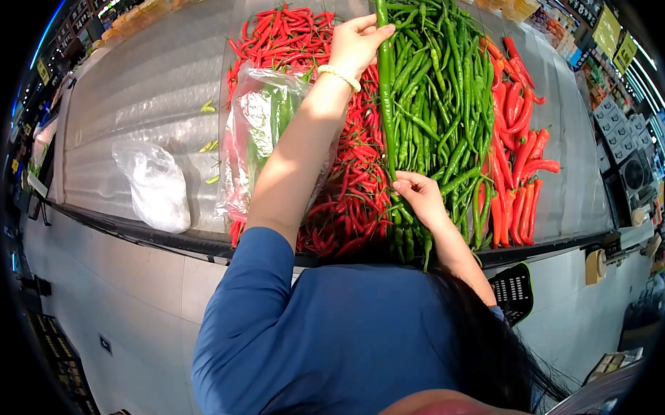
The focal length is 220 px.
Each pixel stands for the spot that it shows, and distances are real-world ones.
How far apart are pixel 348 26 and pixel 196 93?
19.75 inches

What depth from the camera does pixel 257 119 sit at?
33.4cm

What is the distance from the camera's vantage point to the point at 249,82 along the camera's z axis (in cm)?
30.3

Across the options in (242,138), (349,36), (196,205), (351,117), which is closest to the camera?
(349,36)

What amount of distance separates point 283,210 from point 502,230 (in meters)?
0.59

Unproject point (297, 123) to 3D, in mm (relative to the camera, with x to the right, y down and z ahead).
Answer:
(-43, -101, 252)

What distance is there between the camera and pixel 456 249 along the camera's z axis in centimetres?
33.0

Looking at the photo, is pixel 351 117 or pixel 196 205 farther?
pixel 196 205

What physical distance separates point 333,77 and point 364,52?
5.1 centimetres

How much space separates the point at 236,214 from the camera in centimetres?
39.7

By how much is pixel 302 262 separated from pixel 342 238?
18.1 centimetres

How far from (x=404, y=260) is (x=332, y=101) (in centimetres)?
35.5

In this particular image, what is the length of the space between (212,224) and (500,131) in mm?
835

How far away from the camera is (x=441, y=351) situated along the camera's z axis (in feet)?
0.53

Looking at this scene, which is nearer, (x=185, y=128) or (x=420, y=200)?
(x=420, y=200)

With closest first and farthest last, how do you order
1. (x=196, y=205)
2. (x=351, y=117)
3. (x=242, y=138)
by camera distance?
1. (x=242, y=138)
2. (x=351, y=117)
3. (x=196, y=205)

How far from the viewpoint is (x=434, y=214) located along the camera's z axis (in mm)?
346

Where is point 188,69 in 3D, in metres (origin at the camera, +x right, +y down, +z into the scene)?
(-0.436, -0.404, 0.461)

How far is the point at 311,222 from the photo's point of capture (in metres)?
0.45

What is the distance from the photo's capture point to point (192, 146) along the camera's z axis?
20.43 inches

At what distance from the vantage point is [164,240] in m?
0.57

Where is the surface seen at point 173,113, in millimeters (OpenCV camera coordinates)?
(-489, -278, 501)

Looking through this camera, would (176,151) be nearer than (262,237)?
No
